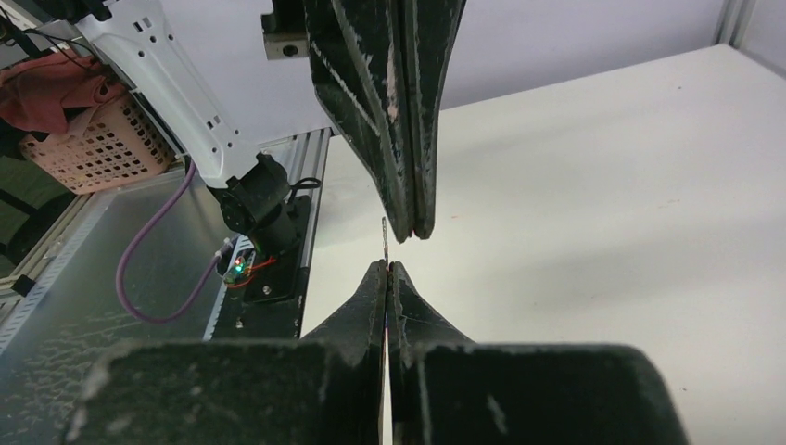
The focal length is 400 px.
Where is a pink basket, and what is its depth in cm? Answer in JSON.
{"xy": [121, 153], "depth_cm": 78.4}
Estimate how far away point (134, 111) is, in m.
0.76
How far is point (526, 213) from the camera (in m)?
0.52
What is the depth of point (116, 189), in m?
0.84
